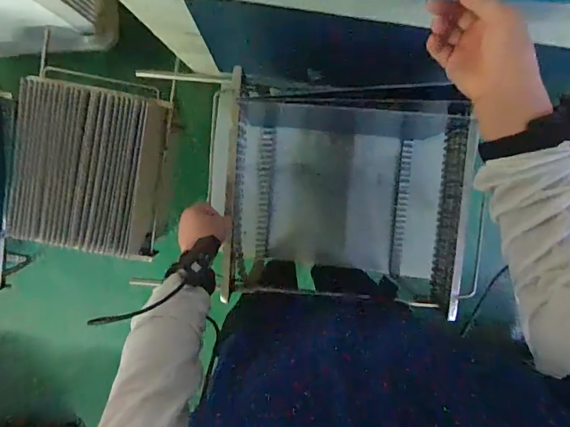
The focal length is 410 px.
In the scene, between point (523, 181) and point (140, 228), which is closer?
point (523, 181)

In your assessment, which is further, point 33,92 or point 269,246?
point 33,92

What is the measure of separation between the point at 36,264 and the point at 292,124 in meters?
1.11

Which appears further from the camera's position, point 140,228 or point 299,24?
point 140,228

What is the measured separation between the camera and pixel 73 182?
1155mm

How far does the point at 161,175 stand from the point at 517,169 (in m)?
1.09

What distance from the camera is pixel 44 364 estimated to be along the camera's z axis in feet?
5.05

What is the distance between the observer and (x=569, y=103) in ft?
1.38

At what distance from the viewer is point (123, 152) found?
45.62 inches

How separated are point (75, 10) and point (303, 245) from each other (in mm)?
965

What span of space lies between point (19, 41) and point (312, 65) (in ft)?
4.30

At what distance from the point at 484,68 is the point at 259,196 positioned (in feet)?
2.08

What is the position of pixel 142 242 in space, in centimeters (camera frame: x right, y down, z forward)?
(-43.4, 8.8, 123.7)

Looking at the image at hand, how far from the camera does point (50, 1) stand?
3.658ft

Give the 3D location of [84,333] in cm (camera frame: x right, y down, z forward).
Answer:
(-78.6, 47.0, 159.3)

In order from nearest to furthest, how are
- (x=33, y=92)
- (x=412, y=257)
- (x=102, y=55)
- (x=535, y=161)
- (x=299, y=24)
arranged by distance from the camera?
(x=535, y=161), (x=299, y=24), (x=412, y=257), (x=33, y=92), (x=102, y=55)

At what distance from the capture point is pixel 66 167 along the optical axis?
1.14 meters

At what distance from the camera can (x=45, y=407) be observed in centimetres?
154.2

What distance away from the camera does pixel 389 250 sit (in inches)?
38.75

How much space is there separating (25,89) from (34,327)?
874 mm

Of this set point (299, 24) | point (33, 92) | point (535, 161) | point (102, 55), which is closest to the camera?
point (535, 161)

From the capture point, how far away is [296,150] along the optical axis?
0.99 m

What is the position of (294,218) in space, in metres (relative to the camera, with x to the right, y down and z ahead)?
(0.023, 0.013, 1.003)
